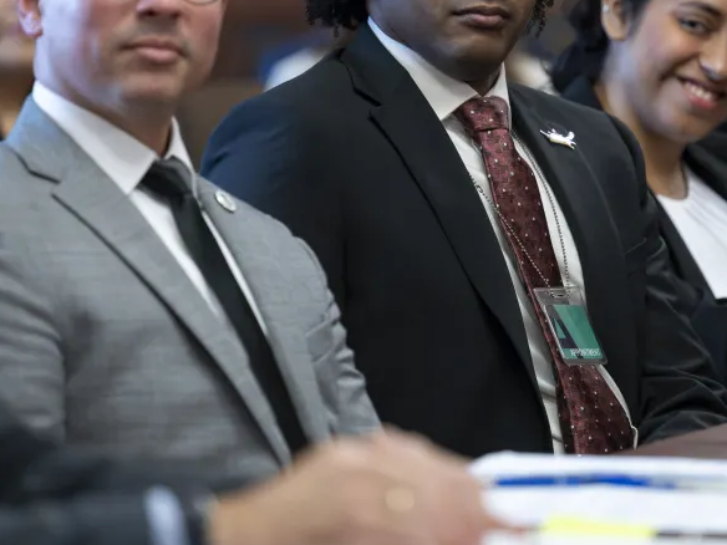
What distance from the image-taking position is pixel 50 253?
12.5ft

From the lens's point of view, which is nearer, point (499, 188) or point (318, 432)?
point (318, 432)

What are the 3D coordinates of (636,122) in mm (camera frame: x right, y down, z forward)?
(427, -234, 6637)

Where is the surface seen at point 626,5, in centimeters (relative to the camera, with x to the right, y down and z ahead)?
(42, -42, 673)

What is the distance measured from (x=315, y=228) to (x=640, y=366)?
2.30ft

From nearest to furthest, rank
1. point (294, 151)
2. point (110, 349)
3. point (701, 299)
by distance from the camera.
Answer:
point (110, 349)
point (294, 151)
point (701, 299)

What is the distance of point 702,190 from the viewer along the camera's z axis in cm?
675

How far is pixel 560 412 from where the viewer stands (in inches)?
196

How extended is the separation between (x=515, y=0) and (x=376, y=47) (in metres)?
0.19

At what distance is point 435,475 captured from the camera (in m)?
2.44

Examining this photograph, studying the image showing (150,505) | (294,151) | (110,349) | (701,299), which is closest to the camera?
(150,505)

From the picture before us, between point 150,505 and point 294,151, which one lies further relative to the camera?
point 294,151

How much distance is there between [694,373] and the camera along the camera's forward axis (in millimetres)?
5512

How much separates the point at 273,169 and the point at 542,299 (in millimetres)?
382

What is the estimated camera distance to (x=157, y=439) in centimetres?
377

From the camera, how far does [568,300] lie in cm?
513

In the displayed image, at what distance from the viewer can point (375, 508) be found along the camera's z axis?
2374 mm

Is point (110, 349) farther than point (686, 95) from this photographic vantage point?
No

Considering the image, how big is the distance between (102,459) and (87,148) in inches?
53.4

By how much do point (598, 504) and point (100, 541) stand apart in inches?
25.7

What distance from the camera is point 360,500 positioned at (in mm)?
2369

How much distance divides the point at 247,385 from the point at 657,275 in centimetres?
193

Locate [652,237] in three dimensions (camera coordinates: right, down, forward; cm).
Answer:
(39, -5, 578)
